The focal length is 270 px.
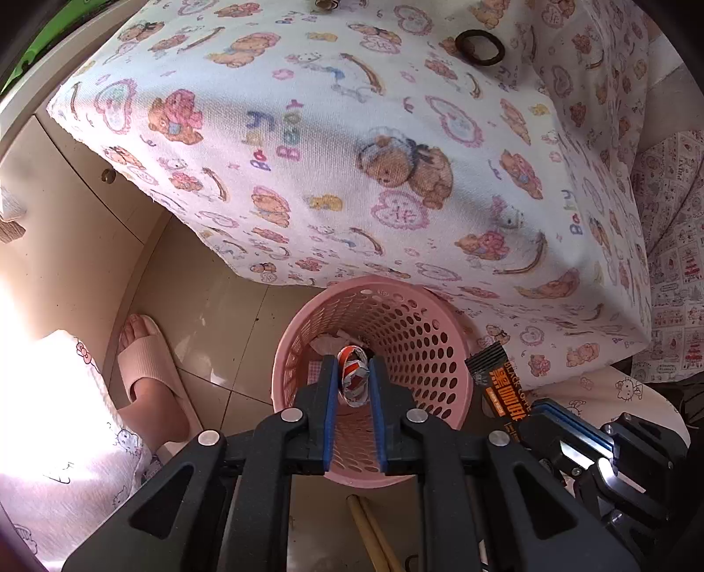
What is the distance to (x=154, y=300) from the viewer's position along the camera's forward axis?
416mm

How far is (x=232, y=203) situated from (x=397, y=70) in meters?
0.12

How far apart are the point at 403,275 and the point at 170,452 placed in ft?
1.63

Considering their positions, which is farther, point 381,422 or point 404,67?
point 404,67

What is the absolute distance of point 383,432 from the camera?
7.4 centimetres

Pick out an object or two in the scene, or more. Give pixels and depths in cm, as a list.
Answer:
- crumpled red-and-white wrapper (352, 374): 11.4 cm

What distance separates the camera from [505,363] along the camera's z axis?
110 millimetres

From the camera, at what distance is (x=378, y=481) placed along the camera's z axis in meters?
0.25

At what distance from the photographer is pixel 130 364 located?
32.2 centimetres

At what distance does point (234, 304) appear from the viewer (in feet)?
1.51

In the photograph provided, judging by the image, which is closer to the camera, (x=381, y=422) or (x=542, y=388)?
(x=381, y=422)

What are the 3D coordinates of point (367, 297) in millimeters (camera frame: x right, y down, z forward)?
(22, 5, 348)

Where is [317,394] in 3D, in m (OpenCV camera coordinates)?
(-0.012, 0.036, 0.093)

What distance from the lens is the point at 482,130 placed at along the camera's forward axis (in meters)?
0.11

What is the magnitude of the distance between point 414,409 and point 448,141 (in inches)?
4.17

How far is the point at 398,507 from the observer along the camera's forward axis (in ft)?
1.45

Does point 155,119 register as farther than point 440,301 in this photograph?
No

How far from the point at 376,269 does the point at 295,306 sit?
29.5 centimetres
